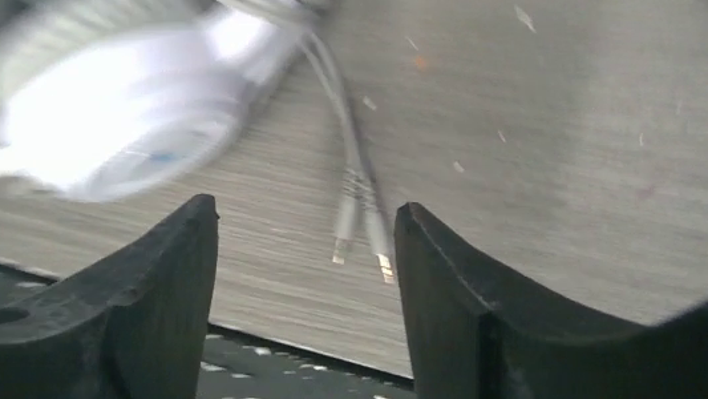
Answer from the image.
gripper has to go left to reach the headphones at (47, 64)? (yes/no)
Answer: yes
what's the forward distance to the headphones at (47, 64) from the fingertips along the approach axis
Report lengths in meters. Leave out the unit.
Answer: 0.063
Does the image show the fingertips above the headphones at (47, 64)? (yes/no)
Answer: no
